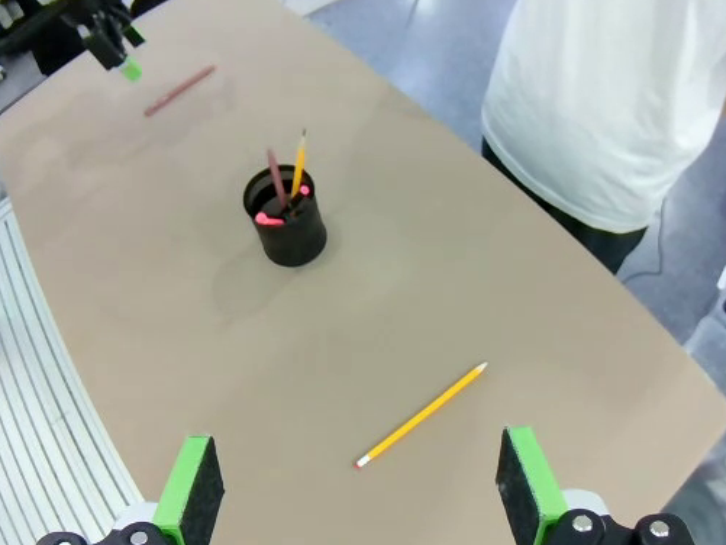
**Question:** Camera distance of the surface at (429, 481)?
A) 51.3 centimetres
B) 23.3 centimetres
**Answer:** A

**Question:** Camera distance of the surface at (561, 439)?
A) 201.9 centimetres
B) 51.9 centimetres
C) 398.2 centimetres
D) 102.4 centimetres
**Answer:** B

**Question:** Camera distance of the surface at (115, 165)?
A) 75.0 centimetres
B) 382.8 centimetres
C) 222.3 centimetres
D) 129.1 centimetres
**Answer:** A

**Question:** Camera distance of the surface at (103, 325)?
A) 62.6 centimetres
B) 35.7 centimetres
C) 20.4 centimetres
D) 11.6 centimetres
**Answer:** A

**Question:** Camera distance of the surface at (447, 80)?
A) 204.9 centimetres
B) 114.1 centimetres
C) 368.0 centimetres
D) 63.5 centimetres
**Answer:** A

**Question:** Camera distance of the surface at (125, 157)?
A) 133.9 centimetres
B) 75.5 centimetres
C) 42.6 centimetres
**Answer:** B

